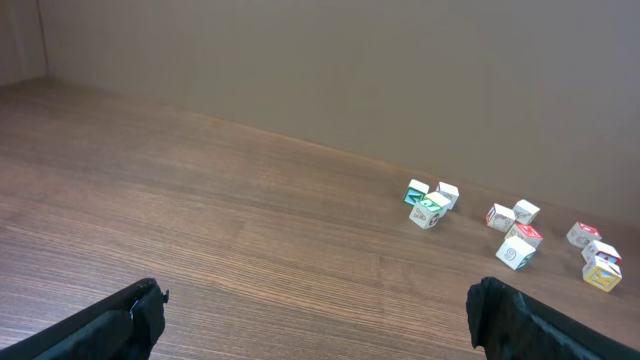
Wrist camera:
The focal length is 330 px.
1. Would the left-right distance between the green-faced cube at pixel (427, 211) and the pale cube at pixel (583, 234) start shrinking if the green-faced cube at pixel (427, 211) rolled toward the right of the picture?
yes
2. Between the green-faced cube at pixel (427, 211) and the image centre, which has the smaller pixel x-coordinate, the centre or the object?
the centre
